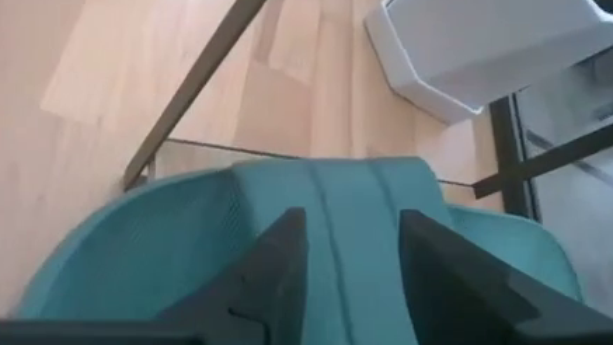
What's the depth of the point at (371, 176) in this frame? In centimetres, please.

Approximately 15.9 cm.

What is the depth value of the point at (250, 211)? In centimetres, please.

Approximately 13.8 cm.

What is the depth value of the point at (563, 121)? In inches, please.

Approximately 98.6 in.

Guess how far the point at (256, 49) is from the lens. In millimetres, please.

Approximately 288 mm.

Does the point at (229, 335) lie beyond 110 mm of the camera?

No.

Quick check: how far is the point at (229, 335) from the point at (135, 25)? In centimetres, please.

Approximately 22.8 cm.

